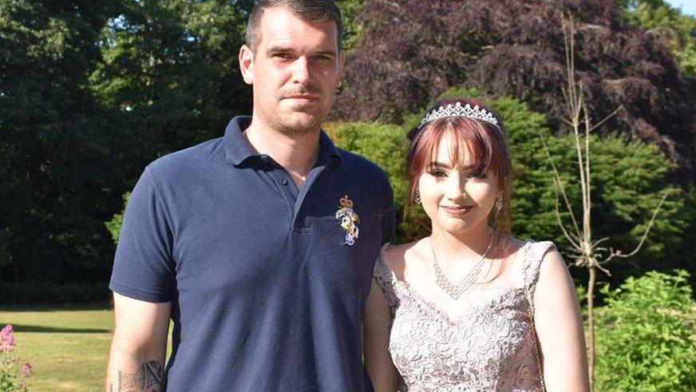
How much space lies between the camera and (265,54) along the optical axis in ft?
8.48

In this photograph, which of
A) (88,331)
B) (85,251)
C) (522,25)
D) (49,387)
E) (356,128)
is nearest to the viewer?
(49,387)

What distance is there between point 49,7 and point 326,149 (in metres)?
27.3

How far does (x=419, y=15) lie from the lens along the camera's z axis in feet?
84.2

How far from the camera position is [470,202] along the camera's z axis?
267 cm

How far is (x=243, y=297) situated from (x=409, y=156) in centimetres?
69

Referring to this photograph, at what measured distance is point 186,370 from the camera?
2472 mm

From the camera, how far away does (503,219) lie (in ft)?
9.38

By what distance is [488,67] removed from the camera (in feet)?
79.6

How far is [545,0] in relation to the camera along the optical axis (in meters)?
25.3

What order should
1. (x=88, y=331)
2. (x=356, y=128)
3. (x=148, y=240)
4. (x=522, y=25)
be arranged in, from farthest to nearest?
1. (x=522, y=25)
2. (x=356, y=128)
3. (x=88, y=331)
4. (x=148, y=240)

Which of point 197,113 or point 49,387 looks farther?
point 197,113

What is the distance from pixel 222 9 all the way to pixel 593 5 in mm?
11458

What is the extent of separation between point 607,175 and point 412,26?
6.42 metres

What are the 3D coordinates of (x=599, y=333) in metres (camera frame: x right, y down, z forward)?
(2.39, 1.31, 9.17)

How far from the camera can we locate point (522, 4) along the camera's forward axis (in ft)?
84.0

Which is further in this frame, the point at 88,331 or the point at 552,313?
the point at 88,331

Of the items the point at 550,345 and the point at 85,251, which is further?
the point at 85,251

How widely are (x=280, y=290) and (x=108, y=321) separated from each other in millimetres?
18970

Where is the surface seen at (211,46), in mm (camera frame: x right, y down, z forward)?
(-4212, -4619, 29801)

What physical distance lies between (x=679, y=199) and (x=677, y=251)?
2511 mm

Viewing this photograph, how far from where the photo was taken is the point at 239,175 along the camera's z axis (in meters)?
2.53

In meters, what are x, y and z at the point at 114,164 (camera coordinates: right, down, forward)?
(-6.82, -0.91, 28.17)
